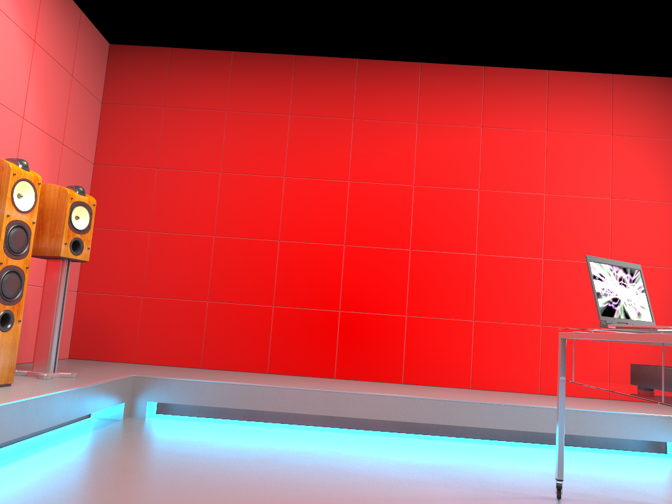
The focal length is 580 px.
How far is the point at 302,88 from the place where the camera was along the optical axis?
4595 millimetres

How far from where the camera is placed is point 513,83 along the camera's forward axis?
456 cm

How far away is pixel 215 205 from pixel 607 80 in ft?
10.5

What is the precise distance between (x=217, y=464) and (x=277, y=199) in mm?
2363

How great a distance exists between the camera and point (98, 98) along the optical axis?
4.55 metres

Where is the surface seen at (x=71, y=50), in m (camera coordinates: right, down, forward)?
(-1.85, -1.41, 4.08)

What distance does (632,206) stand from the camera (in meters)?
4.42

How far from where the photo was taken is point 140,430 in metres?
3.13

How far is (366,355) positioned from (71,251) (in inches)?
85.3

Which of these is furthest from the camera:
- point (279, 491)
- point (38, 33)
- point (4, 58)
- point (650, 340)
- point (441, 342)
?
point (441, 342)

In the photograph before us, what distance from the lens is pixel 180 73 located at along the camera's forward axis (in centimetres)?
463

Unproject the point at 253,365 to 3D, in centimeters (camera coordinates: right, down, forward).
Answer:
(-61, 84, 432)

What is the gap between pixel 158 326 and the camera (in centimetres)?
437

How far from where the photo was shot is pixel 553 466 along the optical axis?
3.00 metres

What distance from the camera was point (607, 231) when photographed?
14.4 feet

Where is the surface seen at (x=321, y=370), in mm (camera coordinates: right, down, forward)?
(-109, 876, 4305)

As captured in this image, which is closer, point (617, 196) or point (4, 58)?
point (4, 58)

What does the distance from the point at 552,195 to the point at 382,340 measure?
171cm

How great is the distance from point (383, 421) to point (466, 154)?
2125mm

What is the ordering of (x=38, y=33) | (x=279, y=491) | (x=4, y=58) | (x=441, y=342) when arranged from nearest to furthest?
(x=279, y=491) < (x=4, y=58) < (x=38, y=33) < (x=441, y=342)

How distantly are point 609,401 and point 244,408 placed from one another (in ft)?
8.42

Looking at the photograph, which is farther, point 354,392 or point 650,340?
point 354,392
